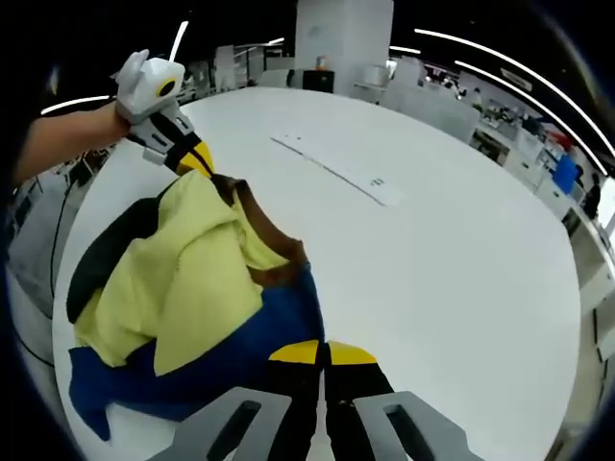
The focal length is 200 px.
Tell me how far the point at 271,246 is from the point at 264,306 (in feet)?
0.19

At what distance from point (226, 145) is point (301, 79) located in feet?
8.96

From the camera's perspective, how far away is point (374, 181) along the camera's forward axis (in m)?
0.27

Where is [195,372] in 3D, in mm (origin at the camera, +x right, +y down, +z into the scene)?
(-82, 86, 100)

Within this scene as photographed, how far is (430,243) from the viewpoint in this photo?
199mm

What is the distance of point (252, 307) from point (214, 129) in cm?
55.8

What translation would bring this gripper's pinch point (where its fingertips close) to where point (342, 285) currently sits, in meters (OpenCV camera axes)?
(0.010, -0.022, 0.037)

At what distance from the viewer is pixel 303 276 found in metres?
0.15

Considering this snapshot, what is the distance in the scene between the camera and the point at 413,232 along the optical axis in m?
0.21

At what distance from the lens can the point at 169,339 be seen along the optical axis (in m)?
0.10

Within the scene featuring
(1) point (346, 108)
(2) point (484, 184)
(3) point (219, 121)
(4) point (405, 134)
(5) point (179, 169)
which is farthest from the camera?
(1) point (346, 108)

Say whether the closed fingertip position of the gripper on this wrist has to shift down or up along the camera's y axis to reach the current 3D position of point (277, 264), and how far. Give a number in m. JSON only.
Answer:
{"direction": "up", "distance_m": 0.040}

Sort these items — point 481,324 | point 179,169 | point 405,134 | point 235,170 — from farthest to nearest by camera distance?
point 405,134
point 235,170
point 179,169
point 481,324

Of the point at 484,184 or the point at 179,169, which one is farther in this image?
the point at 484,184

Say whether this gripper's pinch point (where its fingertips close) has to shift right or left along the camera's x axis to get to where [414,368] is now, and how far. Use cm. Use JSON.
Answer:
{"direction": "right", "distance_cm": 6.1}

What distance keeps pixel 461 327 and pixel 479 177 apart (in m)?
0.40

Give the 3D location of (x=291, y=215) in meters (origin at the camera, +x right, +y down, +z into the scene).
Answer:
(-0.028, -0.032, 0.218)

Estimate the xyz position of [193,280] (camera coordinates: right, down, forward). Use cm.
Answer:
(-7.6, 2.2, 10.7)

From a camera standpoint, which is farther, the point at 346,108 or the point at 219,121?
the point at 346,108

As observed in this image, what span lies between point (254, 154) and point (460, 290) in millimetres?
364

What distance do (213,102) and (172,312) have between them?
1329 millimetres

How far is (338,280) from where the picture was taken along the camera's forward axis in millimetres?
168

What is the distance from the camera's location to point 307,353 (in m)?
0.09

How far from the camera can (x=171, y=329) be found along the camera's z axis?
10.4cm

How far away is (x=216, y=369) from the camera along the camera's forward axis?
0.343 feet

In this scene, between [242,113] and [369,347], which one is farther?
[242,113]

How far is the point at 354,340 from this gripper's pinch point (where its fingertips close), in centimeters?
2.2
